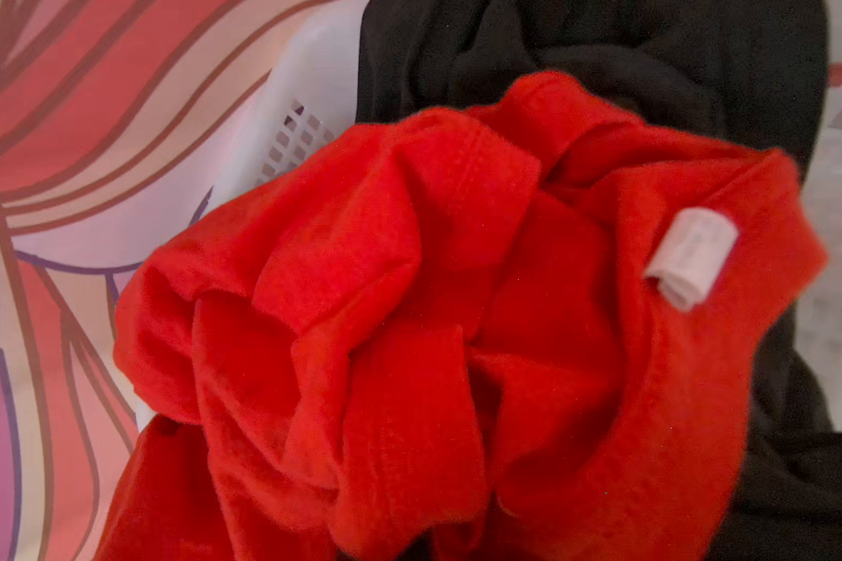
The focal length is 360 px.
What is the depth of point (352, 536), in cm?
7.3
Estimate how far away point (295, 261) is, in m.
0.099
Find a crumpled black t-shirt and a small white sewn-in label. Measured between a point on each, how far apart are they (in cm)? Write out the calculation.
Crumpled black t-shirt: at (633, 48), depth ≈ 12.1 cm
Small white sewn-in label: at (691, 257), depth ≈ 7.0 cm
Gap in the image plane ≈ 7.8 cm
Depth gap = 12.1 - 7.0 = 5.1 cm
Distance = √(gap in the image plane² + depth gap²) = √(7.8² + 5.1²) = 9.3 cm
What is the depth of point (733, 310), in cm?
7.1
